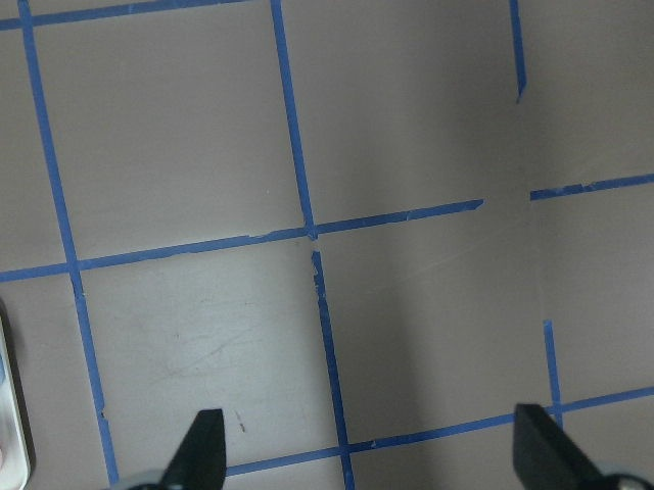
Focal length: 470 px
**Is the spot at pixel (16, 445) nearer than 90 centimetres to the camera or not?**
yes

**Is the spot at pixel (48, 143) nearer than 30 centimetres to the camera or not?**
no

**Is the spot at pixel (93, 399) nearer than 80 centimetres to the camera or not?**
yes

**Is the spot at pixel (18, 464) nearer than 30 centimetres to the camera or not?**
no

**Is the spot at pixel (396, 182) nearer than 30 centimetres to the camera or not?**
no

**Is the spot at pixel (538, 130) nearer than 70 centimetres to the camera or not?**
yes

